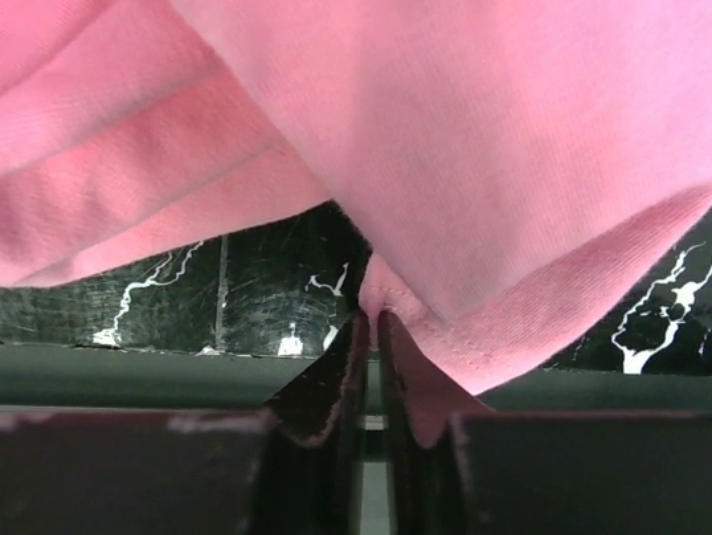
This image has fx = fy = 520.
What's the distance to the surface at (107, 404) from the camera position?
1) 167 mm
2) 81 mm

1

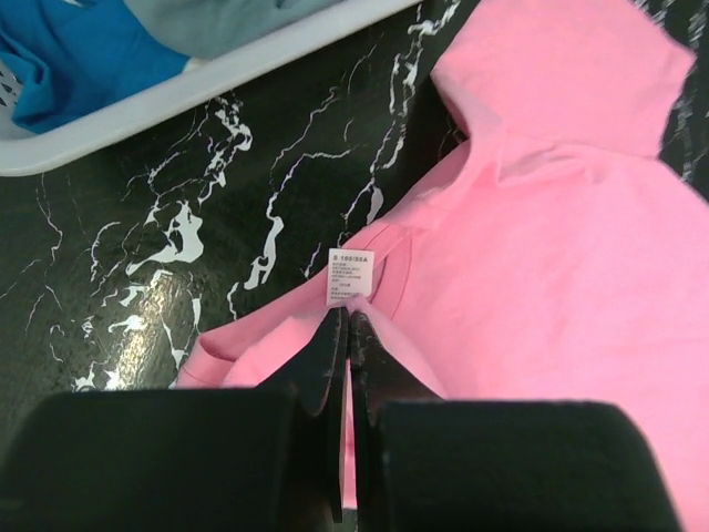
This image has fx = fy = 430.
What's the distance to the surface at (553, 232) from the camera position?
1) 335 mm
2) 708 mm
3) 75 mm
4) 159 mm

1

